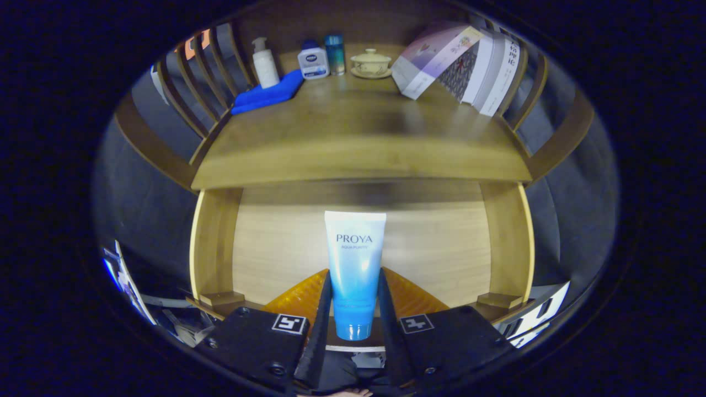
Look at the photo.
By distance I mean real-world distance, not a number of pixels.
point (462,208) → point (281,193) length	34 cm
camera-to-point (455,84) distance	22 cm
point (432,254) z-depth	26 cm
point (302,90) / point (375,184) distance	27 cm
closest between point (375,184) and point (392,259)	point (392,259)
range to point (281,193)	32 cm
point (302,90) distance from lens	28 cm
